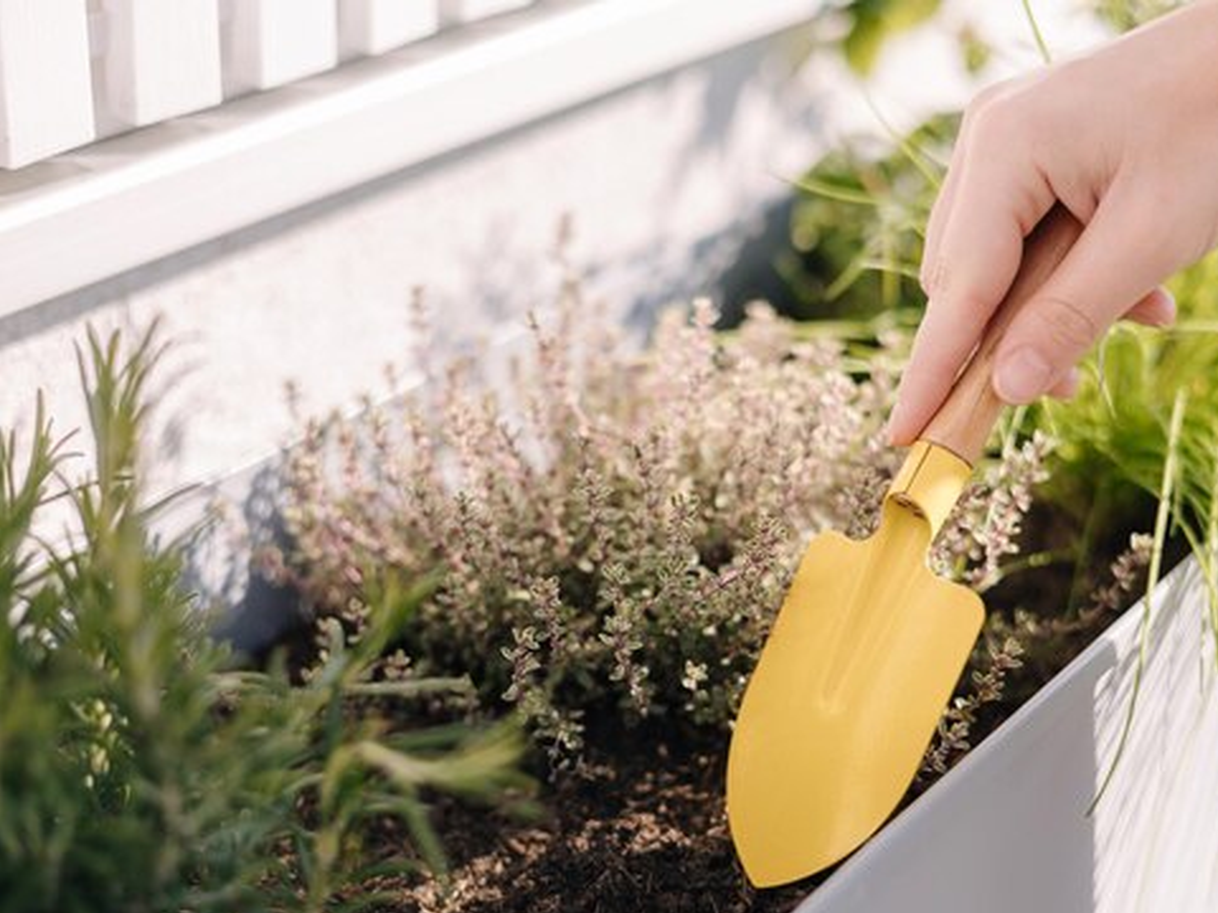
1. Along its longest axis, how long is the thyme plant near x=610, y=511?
24.0 centimetres
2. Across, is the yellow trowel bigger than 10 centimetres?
no
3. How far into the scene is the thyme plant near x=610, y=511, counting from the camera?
84.0 centimetres
